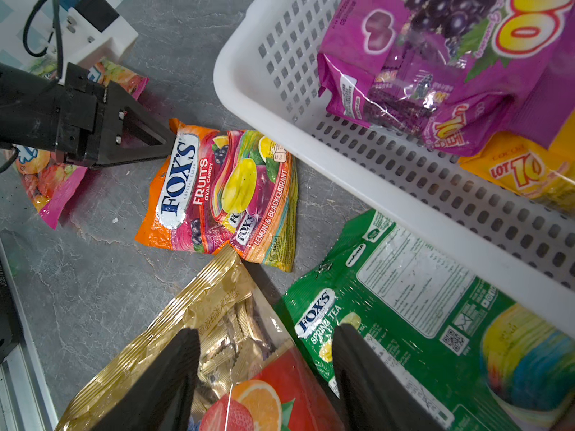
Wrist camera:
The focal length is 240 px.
how far from the purple candy bag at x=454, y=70 are the gripper tips right now
Give it in inches. Number only.
8.2
